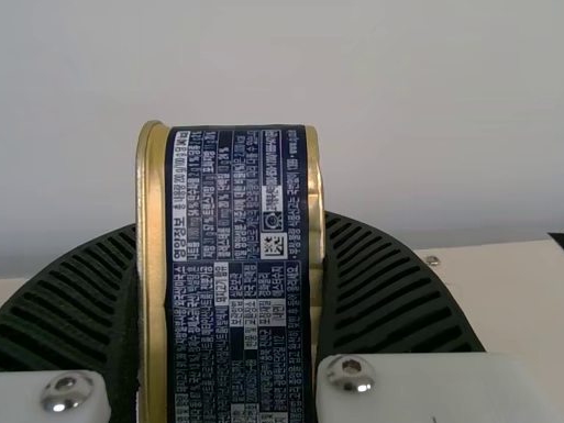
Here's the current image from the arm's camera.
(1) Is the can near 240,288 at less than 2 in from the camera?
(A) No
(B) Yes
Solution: A
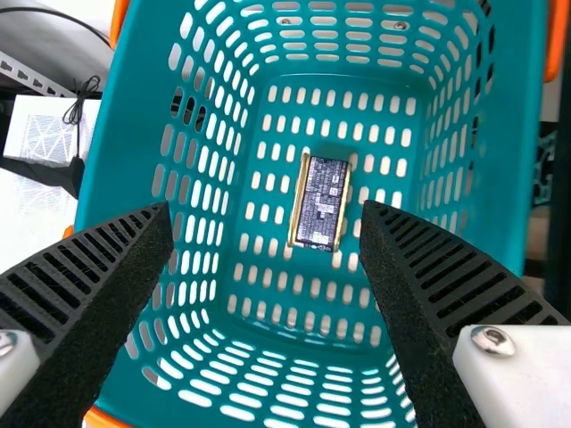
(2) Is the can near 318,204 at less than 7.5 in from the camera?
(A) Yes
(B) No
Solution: B
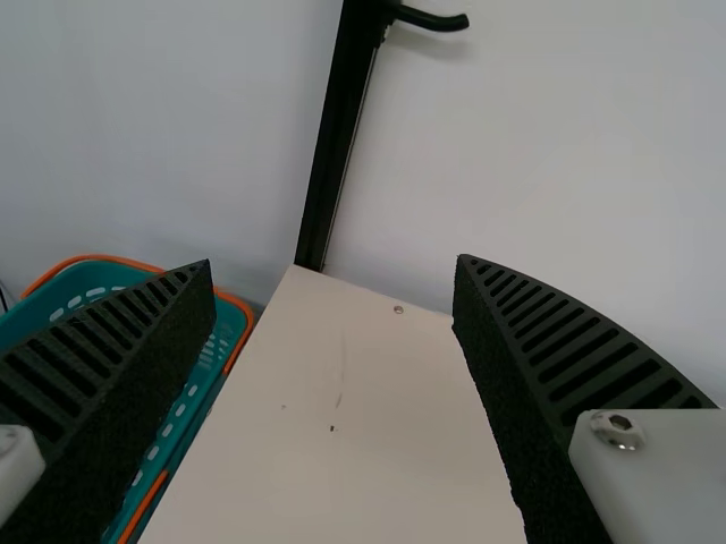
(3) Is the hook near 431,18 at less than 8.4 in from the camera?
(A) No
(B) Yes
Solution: A
